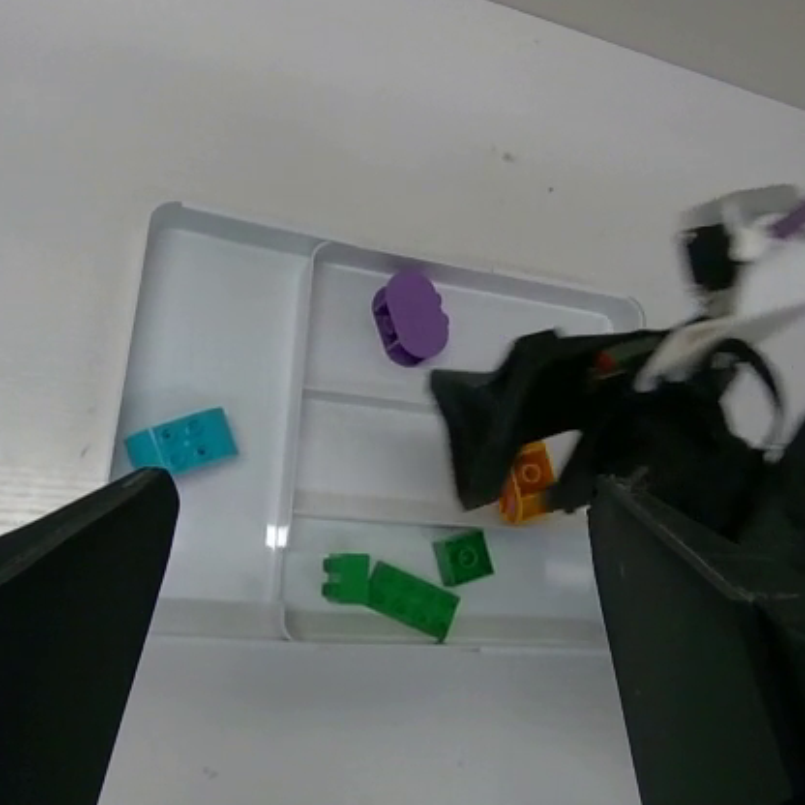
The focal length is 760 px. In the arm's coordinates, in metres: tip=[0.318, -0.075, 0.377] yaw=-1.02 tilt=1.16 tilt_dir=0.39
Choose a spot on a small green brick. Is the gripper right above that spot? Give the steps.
Small green brick: at (465, 560)
Where the gripper would land: (190, 559)
Gap right in the picture ≈ 0.184 m
Gap up in the picture ≈ 0.004 m
Picture right, in the arm's axes = (cos(yaw), sin(yaw)) = (cos(-1.02), sin(-1.02)) = (0.523, -0.852)
Picture up, in the arm's axes = (-sin(yaw), cos(yaw)) = (0.852, 0.523)
Move = gap right × picture right + gap up × picture up = 0.184 × (0.523, -0.852) + 0.004 × (0.852, 0.523) = (0.100, -0.155) m
Goal = tip + move = (0.318, -0.075) + (0.100, -0.155) = (0.418, -0.230) m
Distance to move = √(0.100² + (-0.155)²) = 0.184 m
Lined up (within 0.02 m)? 0.184 ≥ 0.02, so no
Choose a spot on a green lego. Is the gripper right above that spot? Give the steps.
Green lego: at (399, 595)
Where the gripper would land: (190, 559)
Gap right in the picture ≈ 0.136 m
Gap up in the picture ≈ -0.020 m
Picture right, in the arm's axes = (cos(yaw), sin(yaw)) = (cos(-1.02), sin(-1.02)) = (0.523, -0.852)
Picture up, in the arm's axes = (-sin(yaw), cos(yaw)) = (0.852, 0.523)
Move = gap right × picture right + gap up × picture up = 0.136 × (0.523, -0.852) + (-0.020) × (0.852, 0.523) = (0.054, -0.126) m
Goal = tip + move = (0.318, -0.075) + (0.054, -0.126) = (0.372, -0.201) m
Distance to move = √(0.054² + (-0.126)²) = 0.137 m
Lined up (within 0.02 m)? 0.137 ≥ 0.02, so no
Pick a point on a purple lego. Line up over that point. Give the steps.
Purple lego: at (413, 324)
Where the gripper would land: (190, 559)
Gap right in the picture ≈ 0.134 m
Gap up in the picture ≈ 0.162 m
Picture right, in the arm's axes = (cos(yaw), sin(yaw)) = (cos(-1.02), sin(-1.02)) = (0.523, -0.852)
Picture up, in the arm's axes = (-sin(yaw), cos(yaw)) = (0.852, 0.523)
Move = gap right × picture right + gap up × picture up = 0.134 × (0.523, -0.852) + 0.162 × (0.852, 0.523) = (0.208, -0.029) m
Goal = tip + move = (0.318, -0.075) + (0.208, -0.029) = (0.526, -0.104) m
Distance to move = √(0.208² + (-0.029)²) = 0.210 m
Lined up already (within 0.02 m)? 0.210 ≥ 0.02, so no
